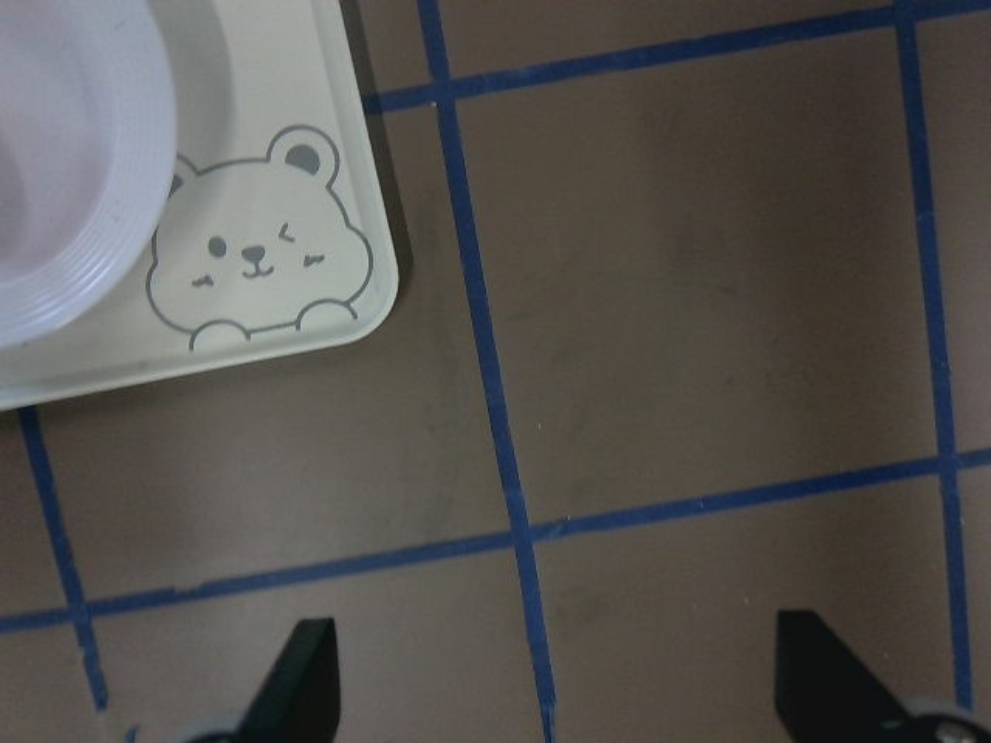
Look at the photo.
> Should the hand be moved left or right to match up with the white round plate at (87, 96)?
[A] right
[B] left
B
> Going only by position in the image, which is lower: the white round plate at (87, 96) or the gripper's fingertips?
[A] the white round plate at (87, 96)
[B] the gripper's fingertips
B
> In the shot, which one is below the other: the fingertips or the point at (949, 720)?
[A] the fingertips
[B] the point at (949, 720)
B
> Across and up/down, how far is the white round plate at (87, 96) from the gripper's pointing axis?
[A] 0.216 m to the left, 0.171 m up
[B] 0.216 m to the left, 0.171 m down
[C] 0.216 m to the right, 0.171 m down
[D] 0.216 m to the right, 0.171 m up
A
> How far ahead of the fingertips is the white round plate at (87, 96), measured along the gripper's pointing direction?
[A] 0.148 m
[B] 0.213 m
B
